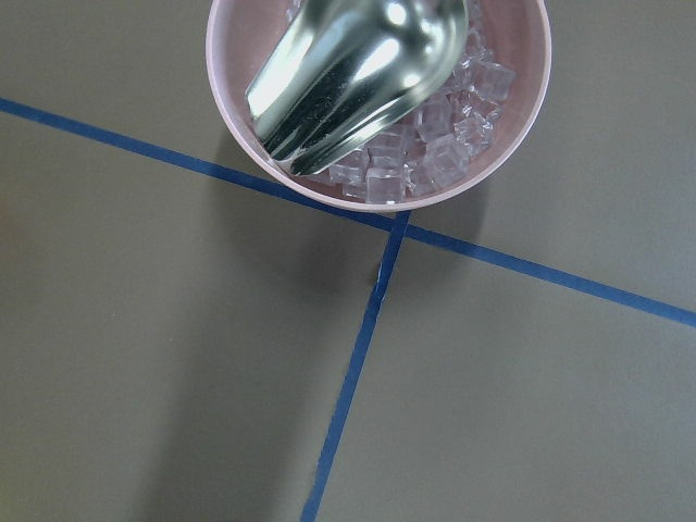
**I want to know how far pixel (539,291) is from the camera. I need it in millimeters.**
372 millimeters

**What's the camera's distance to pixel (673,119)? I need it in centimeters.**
38.8 centimeters

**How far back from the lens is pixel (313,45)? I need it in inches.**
12.3 inches

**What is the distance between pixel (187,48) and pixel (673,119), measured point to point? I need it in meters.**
0.382 meters

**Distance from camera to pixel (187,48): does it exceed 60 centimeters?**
Nope

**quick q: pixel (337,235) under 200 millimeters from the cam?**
Nope

